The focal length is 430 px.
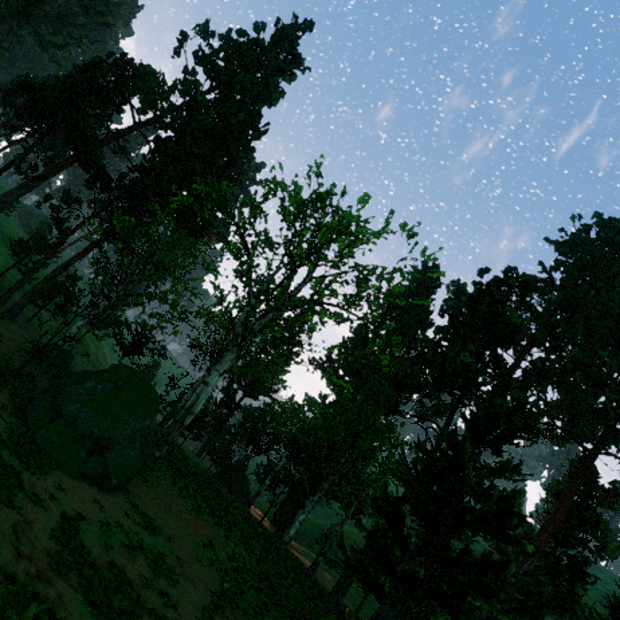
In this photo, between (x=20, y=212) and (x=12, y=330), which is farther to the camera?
(x=20, y=212)

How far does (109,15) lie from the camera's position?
223ft

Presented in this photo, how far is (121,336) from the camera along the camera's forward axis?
38391 millimetres

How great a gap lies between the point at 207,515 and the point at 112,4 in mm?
82623

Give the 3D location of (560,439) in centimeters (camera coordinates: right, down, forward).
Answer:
(2602, 1331, 4908)

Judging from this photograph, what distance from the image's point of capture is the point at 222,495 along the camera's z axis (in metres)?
26.1

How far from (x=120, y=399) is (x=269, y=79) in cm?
3584

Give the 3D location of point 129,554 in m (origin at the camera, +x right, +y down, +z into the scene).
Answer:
(-6.60, 8.72, 15.69)

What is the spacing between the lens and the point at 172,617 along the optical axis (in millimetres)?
14488

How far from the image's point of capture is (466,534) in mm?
20276

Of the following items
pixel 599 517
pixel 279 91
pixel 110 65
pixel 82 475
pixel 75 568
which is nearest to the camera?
pixel 75 568

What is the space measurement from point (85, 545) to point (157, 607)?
3.06m

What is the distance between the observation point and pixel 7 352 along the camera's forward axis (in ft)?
84.4

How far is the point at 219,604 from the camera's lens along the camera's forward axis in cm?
1792

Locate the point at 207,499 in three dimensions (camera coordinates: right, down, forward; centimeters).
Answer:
(-590, 1045, 2445)

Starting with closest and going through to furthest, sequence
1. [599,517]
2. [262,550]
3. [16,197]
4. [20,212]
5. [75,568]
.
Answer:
[75,568] < [262,550] < [16,197] < [599,517] < [20,212]

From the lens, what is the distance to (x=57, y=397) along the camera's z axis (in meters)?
20.4

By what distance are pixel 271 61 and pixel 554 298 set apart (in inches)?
1551

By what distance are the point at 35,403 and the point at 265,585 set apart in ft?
45.3

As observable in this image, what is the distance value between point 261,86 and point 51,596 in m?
44.0

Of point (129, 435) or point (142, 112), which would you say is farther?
point (142, 112)

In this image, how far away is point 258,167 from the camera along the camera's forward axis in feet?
252

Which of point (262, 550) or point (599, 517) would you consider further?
point (599, 517)
